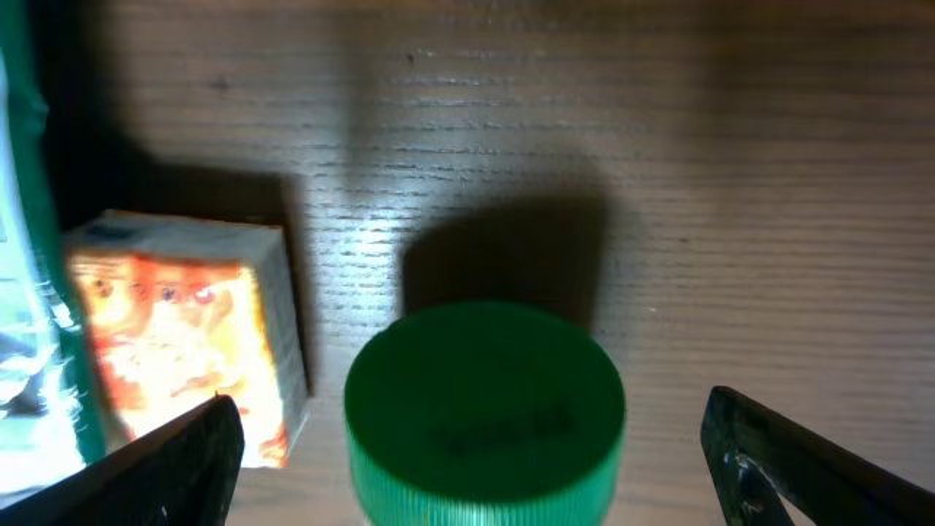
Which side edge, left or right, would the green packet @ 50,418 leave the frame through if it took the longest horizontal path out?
Right.
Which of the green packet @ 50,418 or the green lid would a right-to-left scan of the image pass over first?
The green lid.
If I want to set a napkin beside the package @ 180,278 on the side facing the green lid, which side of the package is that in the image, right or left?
Right.
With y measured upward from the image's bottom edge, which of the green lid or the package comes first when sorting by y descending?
The package.
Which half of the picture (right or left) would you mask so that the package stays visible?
Right.
